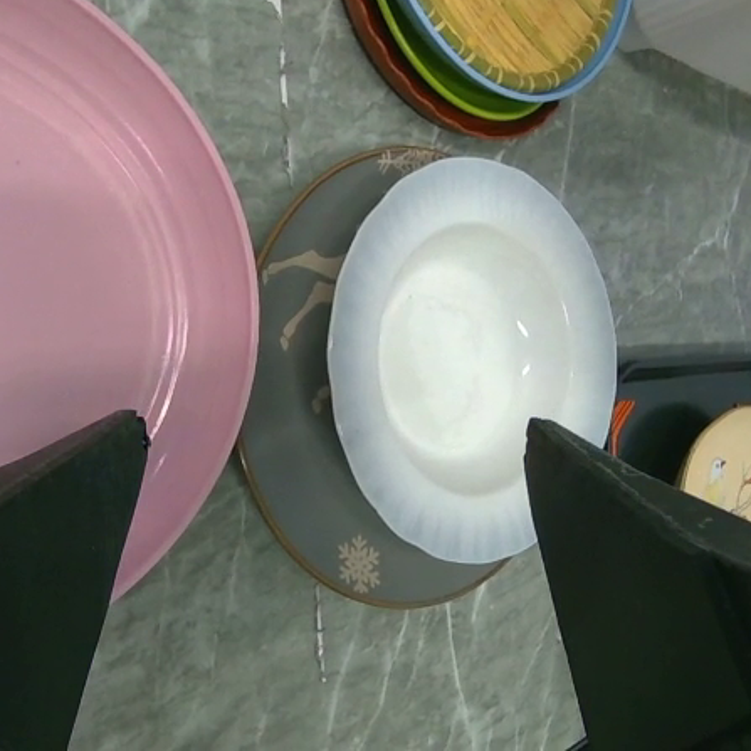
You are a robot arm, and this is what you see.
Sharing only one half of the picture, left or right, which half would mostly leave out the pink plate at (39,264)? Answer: right
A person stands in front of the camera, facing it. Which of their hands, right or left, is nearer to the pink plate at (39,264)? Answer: right
